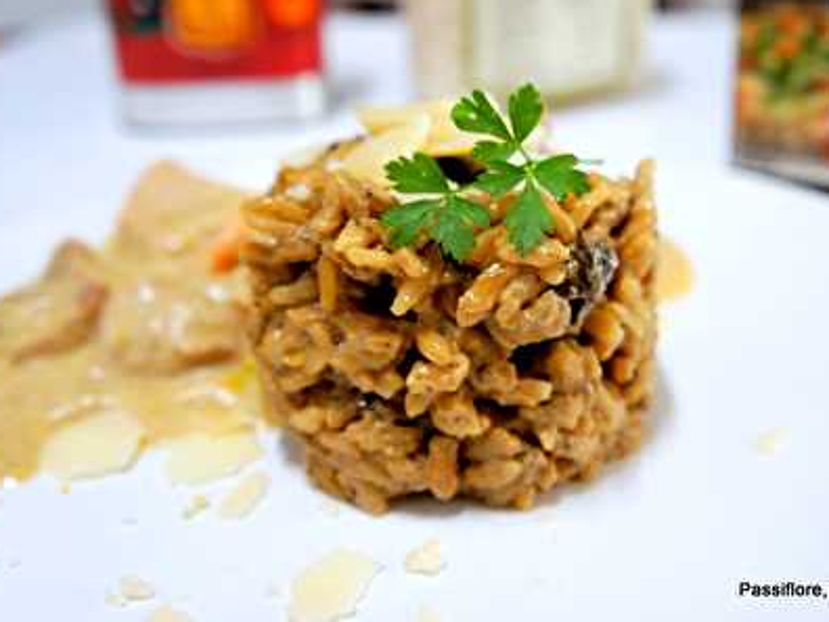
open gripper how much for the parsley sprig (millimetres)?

35 millimetres

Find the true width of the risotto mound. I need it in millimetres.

73 millimetres

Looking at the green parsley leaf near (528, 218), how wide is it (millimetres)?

8 millimetres

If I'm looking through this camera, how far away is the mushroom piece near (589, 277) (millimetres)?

302 millimetres

